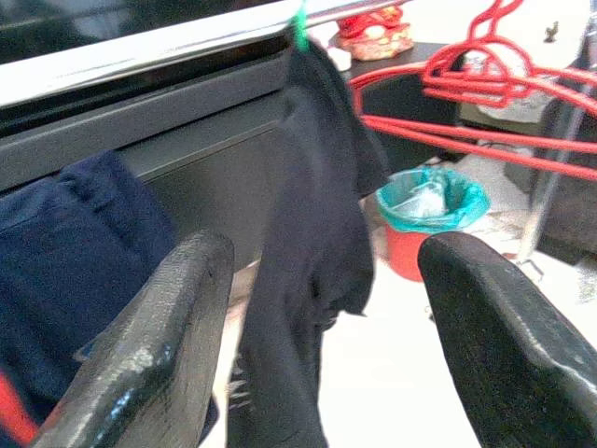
Quick one: the spot at (507, 321) nearer the lens than the spot at (431, 265)?
yes
What's the camera depth reading for the spot at (449, 342)? Roughly is fine. Reply in plain English.
Roughly 3 inches from the viewpoint.
Given 50 inches, is the spot at (473, 207) nearer the camera than that?
yes
Find the depth of the spot at (539, 382). Roughly is fine. Reply in plain English.
Approximately 2 inches.
Estimate how far from the lens the spot at (397, 55) is. Roughly is fine. Reply in plain English.
It's 42 inches away.
